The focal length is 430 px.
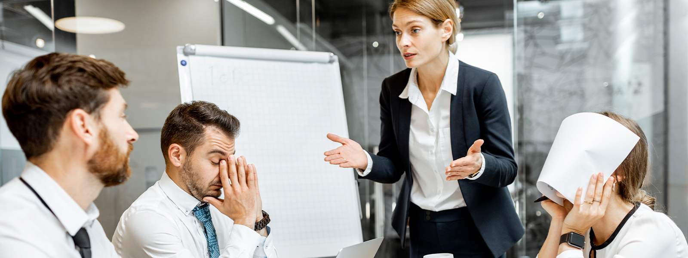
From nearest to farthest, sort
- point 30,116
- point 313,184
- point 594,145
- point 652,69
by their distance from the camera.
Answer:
1. point 30,116
2. point 594,145
3. point 313,184
4. point 652,69

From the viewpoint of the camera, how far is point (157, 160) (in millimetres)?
2506

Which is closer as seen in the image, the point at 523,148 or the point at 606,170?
the point at 606,170

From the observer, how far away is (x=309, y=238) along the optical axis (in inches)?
81.0

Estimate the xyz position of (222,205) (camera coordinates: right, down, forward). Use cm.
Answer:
(-38, 24, 137)

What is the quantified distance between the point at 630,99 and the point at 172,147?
113 inches

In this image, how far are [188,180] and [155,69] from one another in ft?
4.53

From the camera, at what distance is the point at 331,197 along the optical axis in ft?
7.08

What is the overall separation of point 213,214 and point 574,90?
2585 mm

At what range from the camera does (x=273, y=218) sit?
6.71ft

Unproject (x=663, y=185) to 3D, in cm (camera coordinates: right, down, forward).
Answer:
(205, 36, 277)

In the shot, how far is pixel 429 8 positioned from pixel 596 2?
203cm

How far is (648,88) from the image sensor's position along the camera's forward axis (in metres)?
2.82

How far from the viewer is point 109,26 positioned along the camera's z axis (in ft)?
7.88

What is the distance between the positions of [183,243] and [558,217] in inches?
44.7

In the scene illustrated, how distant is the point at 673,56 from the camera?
2.76 m

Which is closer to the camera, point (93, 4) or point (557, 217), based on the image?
point (557, 217)

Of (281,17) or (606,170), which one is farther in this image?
(281,17)

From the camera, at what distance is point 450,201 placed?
164 cm

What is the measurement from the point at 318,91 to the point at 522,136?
1668mm

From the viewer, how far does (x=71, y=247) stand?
2.86ft

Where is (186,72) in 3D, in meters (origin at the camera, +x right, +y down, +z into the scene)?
(-0.72, -0.26, 1.97)

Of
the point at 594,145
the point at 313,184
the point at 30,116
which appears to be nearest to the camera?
the point at 30,116
